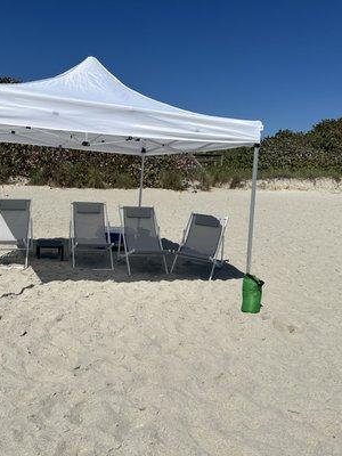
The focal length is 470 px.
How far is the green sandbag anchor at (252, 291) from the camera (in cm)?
442.6
